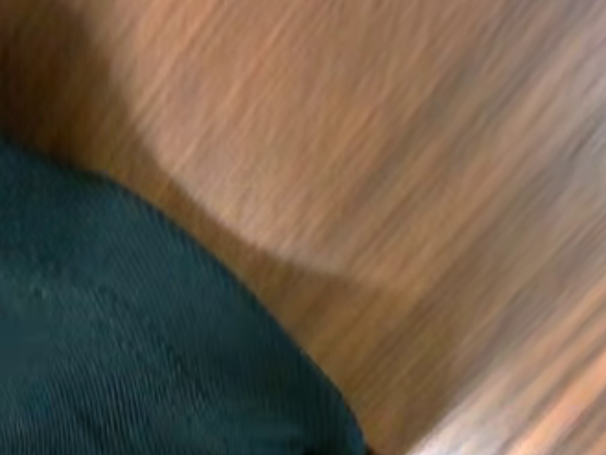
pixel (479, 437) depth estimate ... 3.6 inches
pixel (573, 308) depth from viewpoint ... 3.3 inches
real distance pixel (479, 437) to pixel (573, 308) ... 1.0 inches
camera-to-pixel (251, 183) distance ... 3.4 inches
